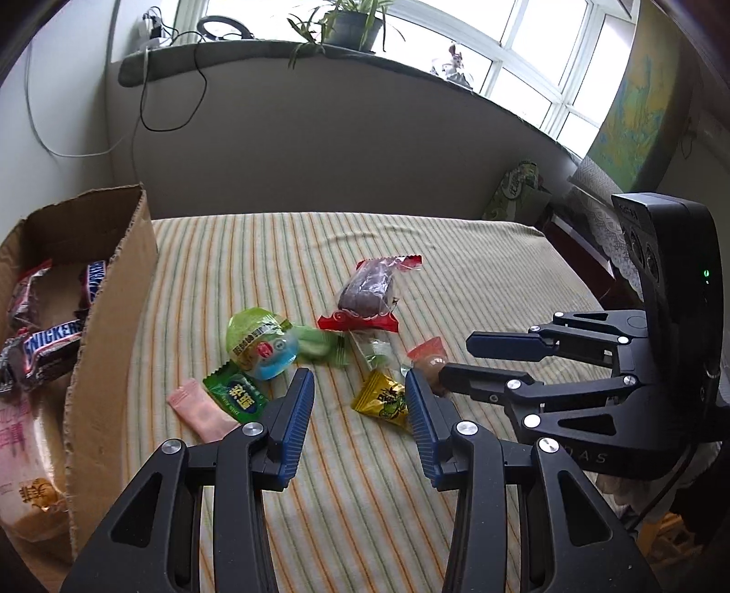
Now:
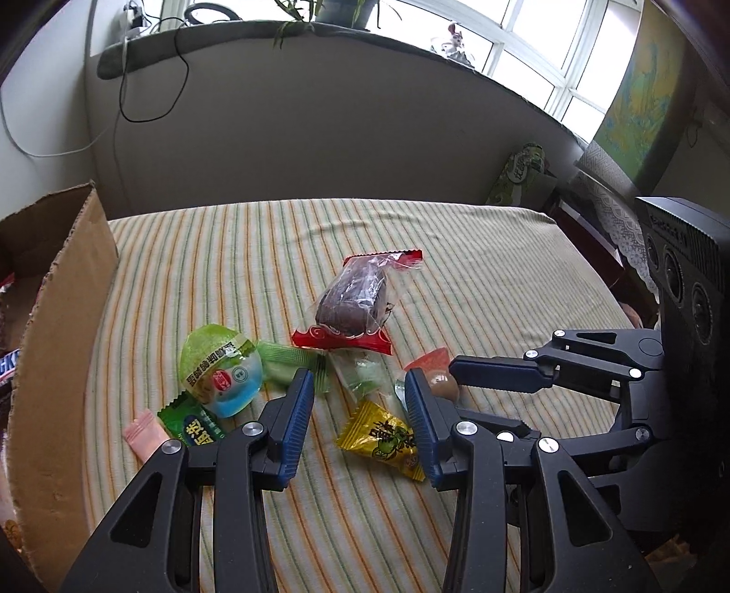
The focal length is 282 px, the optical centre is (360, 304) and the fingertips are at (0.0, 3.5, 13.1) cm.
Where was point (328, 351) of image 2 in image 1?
[348, 332]
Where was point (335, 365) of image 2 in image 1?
[354, 341]
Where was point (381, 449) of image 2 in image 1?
[386, 410]
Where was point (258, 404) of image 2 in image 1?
[289, 374]
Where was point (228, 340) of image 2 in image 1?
[268, 319]
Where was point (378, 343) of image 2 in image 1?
[388, 322]
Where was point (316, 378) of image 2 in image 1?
[337, 355]
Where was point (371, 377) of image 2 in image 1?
[382, 352]
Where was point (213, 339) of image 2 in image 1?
[256, 319]
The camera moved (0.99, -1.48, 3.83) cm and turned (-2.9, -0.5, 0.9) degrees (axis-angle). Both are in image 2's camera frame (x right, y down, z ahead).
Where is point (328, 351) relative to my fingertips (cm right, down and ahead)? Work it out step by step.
In image 1: (348, 332)
Lens distortion: small
Corrected for the turn = (348, 332) rotated by (2.9, 0.5, -0.9) degrees = (351, 318)
Parallax in y = 318 - 351 = -33 px
Pixels from centre = 318 - 304 = 14 px
Depth = (focal length * move down - pixels from centre * move ahead) / parallax = (282 * (-1.48) - 14 * 3.83) / (-33) = (-417.36 - 53.62) / (-33) = -470.98 / (-33) = 14.3 cm
Right of the camera = (x - centre x) * depth / focal length = (328 - 360) * 14.3 / 282 = -1.6 cm
Down from the camera = (y - centre y) * depth / focal length = (351 - 304) * 14.3 / 282 = 2.4 cm
Offset = (right, down, depth) - fingertips = (-1.6, 2.4, 14.3) - (0.0, 3.5, 13.1) = (-1.6, -1.1, 1.2) cm
Between the fingers? maybe
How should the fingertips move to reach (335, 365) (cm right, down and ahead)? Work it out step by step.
In image 1: (354, 341)
Lens distortion: small
Corrected for the turn = (354, 341) rotated by (2.9, 0.5, -0.9) degrees = (357, 327)
Parallax in y = 327 - 365 = -38 px
Pixels from centre = 327 - 304 = 23 px
Depth = (focal length * move down - pixels from centre * move ahead) / parallax = (282 * (-1.48) - 23 * 3.83) / (-38) = (-417.36 - 88.09) / (-38) = -505.45 / (-38) = 13.3 cm
Right of the camera = (x - centre x) * depth / focal length = (335 - 360) * 13.3 / 282 = -1.2 cm
Down from the camera = (y - centre y) * depth / focal length = (365 - 304) * 13.3 / 282 = 2.9 cm
Offset = (right, down, depth) - fingertips = (-1.2, 2.9, 13.3) - (0.0, 3.5, 13.1) = (-1.2, -0.6, 0.2) cm
Between the fingers? yes
